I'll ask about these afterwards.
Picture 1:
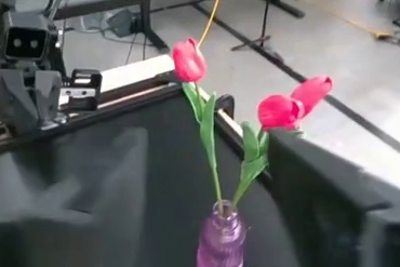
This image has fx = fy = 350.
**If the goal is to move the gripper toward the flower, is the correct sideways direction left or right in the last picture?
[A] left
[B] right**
[B] right

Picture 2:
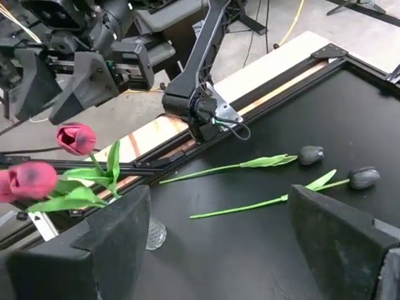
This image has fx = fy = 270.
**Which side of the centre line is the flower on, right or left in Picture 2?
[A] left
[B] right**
[A] left

